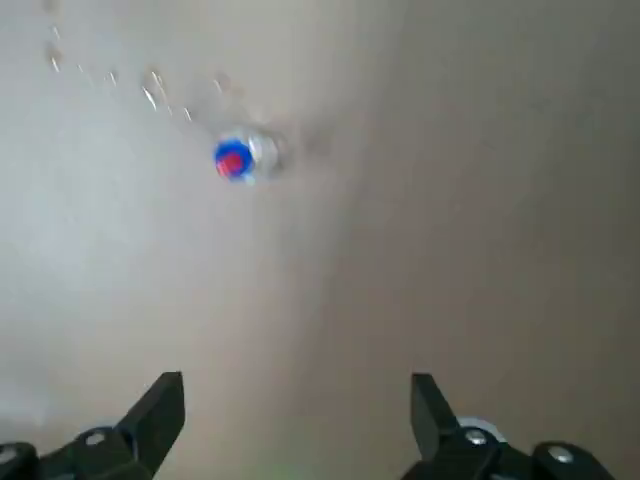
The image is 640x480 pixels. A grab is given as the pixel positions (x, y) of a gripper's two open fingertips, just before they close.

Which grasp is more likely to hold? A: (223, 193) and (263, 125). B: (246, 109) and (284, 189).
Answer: A

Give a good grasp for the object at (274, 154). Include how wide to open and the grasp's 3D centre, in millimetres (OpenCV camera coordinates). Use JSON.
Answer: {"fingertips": [[240, 127], [253, 186]], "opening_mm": 58, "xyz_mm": [-74, -83, 384]}

